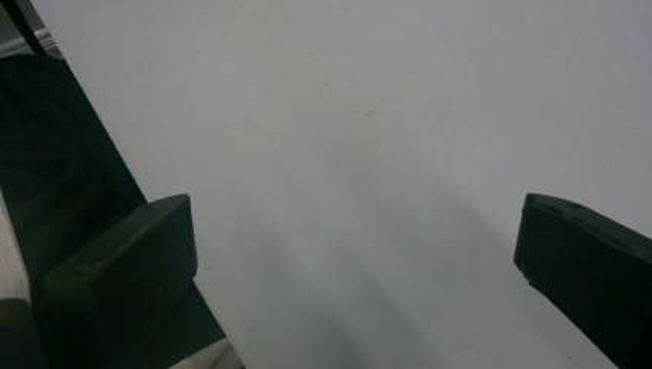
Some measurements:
Work out how far the surface at column 153, row 120 is from the camera's viewpoint. Measure in centimetres. Digits only.
Answer: 19.5
Which sits closer to the camera, the surface at column 374, row 105 or the surface at column 462, row 335, in this frame?
Answer: surface at column 462, row 335
Say the depth of the surface at column 552, row 143. Measure in centimetres. Digits only.
Answer: 19.0
Tell me how far into the scene the surface at column 392, row 343 sits, measured from the camera. Measure in centimetres. Digits only.
Answer: 14.8
In this picture, how far from the camera is the surface at column 508, row 234? Measure in centimetres. Digits only.
Answer: 16.8
